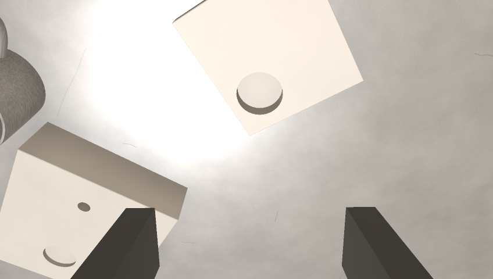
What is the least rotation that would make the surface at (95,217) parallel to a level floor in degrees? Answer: 0
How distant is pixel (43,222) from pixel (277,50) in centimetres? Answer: 27.6
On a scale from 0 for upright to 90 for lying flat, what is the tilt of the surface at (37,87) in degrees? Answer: 3
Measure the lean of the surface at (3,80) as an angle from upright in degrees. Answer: 1
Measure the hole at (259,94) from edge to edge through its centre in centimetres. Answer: 3.9
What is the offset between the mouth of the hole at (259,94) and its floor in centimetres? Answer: 1.3
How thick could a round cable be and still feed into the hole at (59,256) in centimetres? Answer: 3.4
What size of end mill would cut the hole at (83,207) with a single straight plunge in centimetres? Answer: 1.2
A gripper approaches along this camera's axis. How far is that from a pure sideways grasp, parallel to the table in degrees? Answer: 57
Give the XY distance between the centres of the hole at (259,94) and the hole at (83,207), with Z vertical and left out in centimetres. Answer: 19.2
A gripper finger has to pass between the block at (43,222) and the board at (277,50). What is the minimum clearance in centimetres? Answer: 10.0
